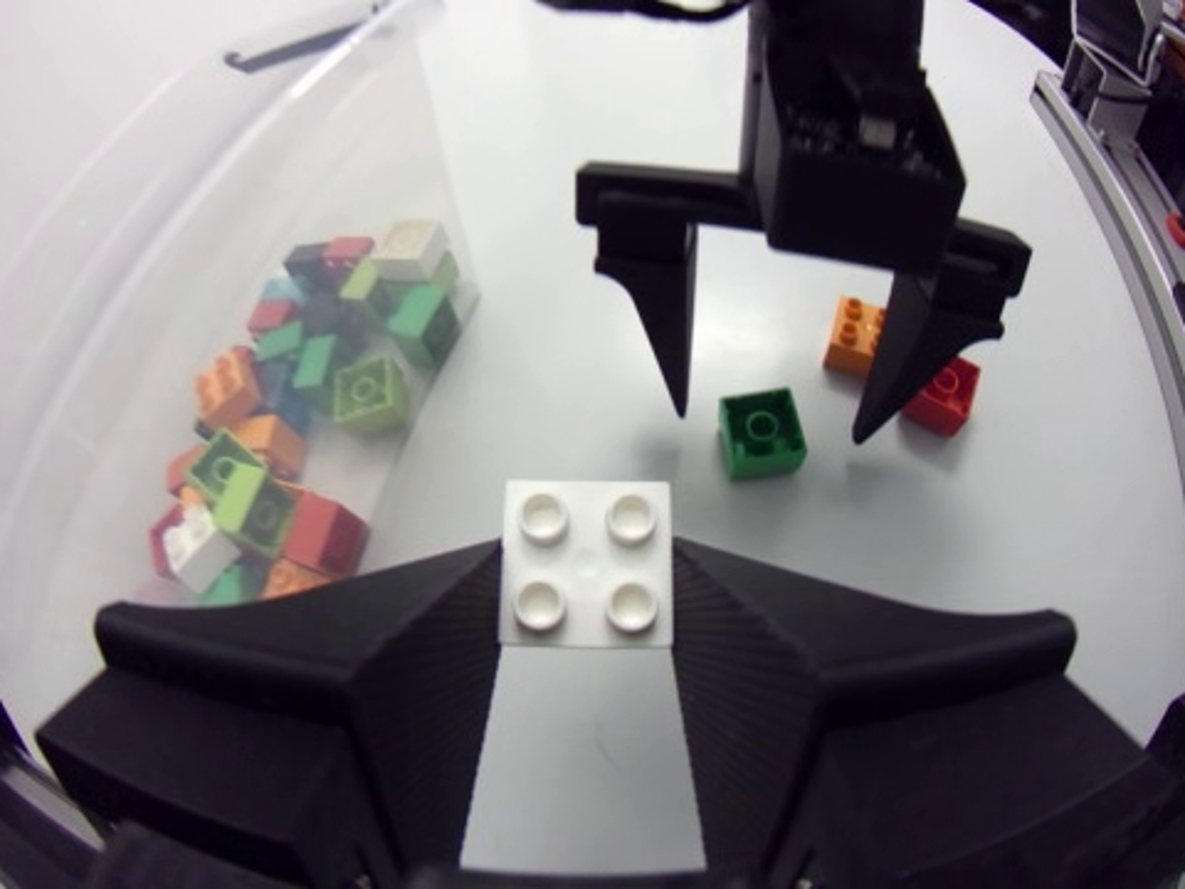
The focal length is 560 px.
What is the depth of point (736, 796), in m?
0.06
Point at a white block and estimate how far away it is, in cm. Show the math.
Position in the image: (588, 529)
Edges: (586, 482), (586, 645)
Apparent size = 645 − 482 = 163 px
True size ≈ 3.1 cm
Distance = focal length × true size / apparent size = 560 × 3.1 / 163 = 10.7 cm
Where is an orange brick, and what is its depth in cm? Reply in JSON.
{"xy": [857, 319], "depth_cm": 24.3}
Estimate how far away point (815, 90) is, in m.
0.11
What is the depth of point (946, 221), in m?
0.10
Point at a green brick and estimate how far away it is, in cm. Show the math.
Position in the image: (759, 418)
Edges: (722, 440), (800, 428)
Apparent size = √((800 − 722)² + (440 − 428)²) = 79 px
True size ≈ 3.4 cm
Distance = focal length × true size / apparent size = 560 × 3.4 / 79 = 24.1 cm
